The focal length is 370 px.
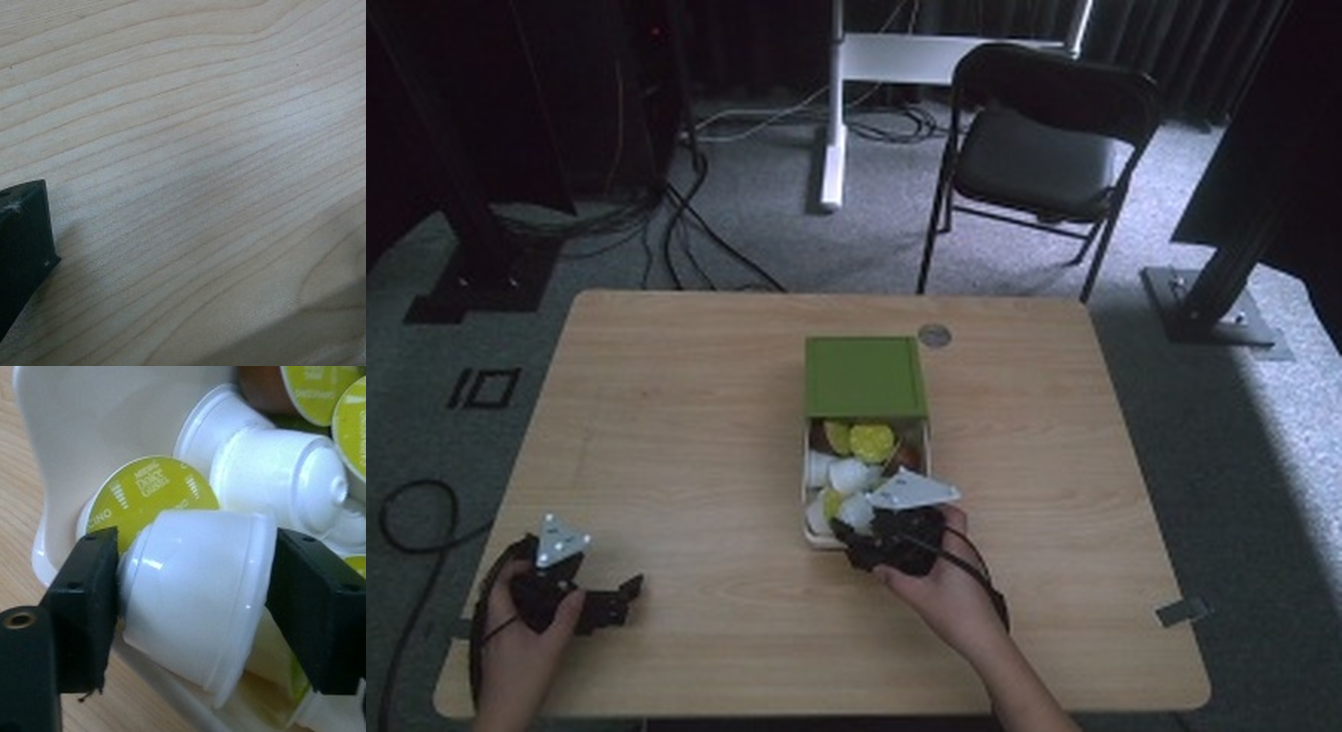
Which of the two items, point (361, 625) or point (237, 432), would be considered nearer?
point (361, 625)

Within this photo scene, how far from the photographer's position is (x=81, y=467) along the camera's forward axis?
11.9cm

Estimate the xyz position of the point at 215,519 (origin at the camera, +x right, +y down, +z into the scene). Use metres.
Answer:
(0.008, -0.007, 0.087)

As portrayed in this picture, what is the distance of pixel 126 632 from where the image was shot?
77mm

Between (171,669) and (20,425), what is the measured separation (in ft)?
0.731

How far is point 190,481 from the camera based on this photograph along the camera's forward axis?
12.1 centimetres

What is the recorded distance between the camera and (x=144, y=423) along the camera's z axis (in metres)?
0.133

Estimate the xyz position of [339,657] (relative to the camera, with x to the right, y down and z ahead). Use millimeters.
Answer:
(30, 21, 72)

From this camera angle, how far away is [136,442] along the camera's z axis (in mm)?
135

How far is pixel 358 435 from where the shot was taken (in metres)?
0.132

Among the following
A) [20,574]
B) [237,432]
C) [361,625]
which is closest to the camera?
[361,625]

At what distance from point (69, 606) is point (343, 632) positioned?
0.051 m

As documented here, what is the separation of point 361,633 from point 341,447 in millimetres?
83

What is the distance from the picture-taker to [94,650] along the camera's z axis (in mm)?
68

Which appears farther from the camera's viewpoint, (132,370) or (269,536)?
(132,370)

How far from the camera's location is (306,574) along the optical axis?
0.078 metres

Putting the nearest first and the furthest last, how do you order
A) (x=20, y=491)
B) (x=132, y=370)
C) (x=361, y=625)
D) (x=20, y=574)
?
(x=361, y=625), (x=132, y=370), (x=20, y=574), (x=20, y=491)

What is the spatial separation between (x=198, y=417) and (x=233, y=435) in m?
0.024

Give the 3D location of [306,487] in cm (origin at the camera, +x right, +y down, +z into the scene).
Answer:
(3.9, -2.0, 11.9)

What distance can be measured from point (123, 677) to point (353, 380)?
15.0cm

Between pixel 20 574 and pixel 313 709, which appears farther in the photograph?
pixel 20 574

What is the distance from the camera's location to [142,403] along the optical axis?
0.413ft
